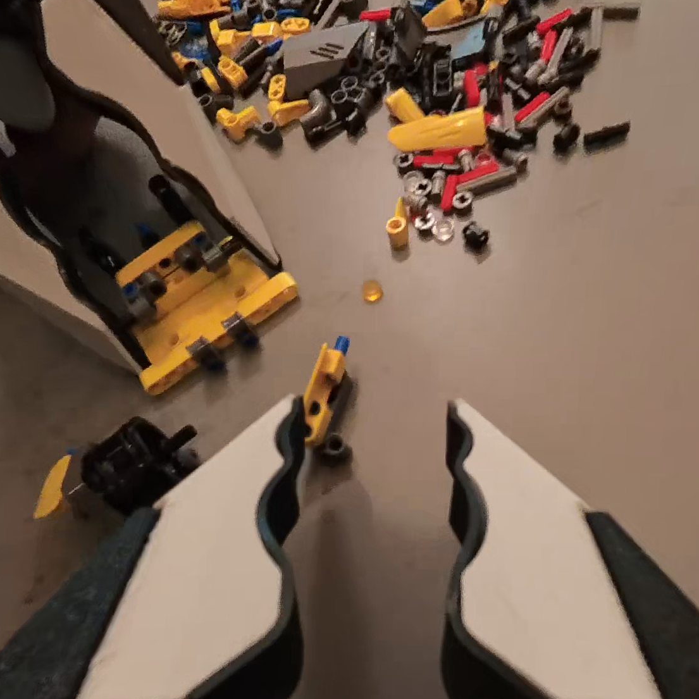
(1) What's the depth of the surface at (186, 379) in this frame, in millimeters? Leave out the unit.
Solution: 207
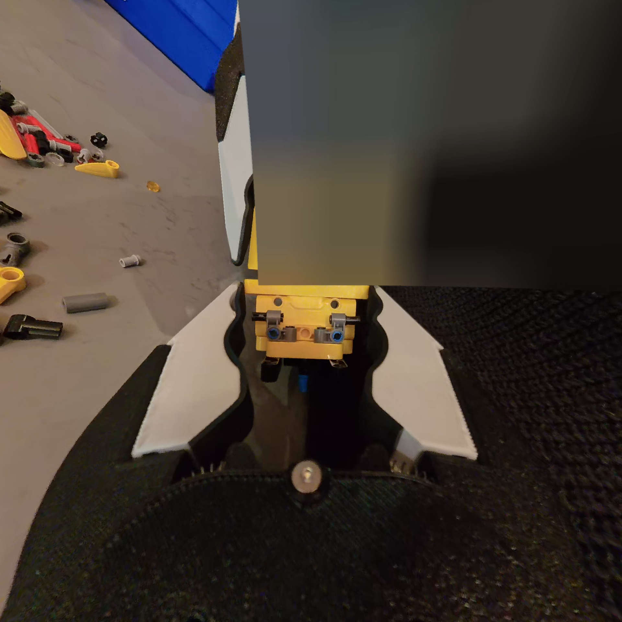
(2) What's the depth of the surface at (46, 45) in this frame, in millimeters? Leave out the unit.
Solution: 208
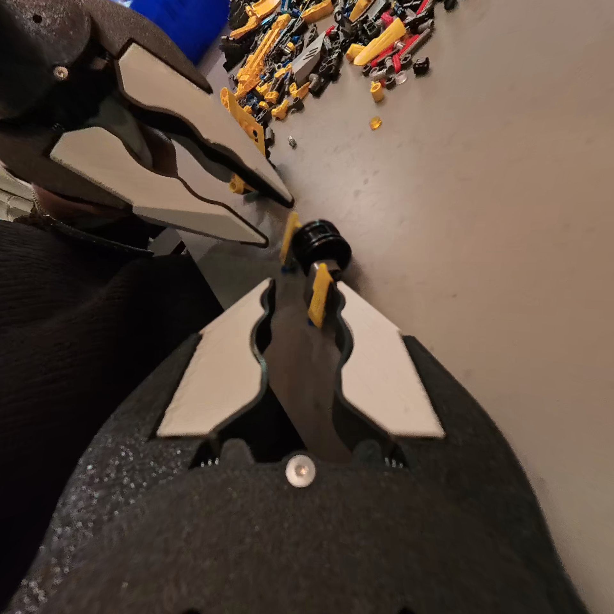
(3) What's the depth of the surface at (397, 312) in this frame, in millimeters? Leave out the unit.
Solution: 137
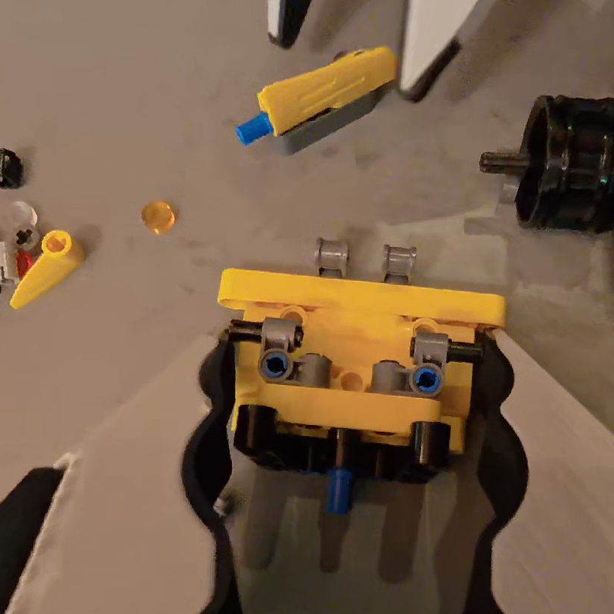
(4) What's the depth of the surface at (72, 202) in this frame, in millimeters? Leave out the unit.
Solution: 175
